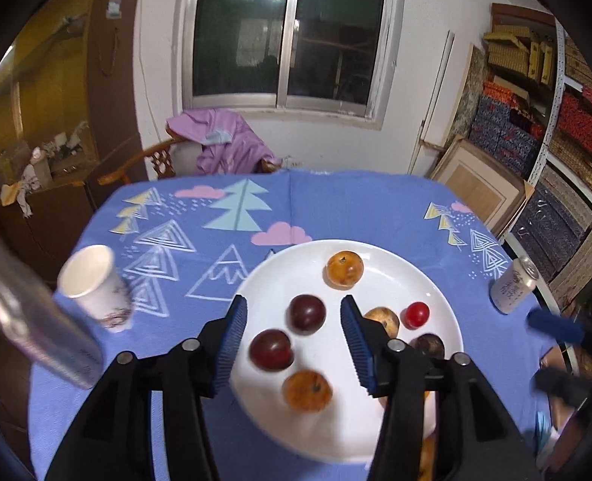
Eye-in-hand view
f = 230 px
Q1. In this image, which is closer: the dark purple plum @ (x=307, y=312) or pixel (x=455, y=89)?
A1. The dark purple plum @ (x=307, y=312)

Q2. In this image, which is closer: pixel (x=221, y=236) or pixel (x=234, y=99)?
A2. Pixel (x=221, y=236)

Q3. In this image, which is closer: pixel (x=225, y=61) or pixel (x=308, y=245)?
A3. Pixel (x=308, y=245)

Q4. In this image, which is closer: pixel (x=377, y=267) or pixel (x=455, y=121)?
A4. Pixel (x=377, y=267)

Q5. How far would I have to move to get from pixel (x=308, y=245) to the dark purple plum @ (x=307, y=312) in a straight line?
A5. 99 millimetres

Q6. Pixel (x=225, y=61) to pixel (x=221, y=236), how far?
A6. 1200 millimetres

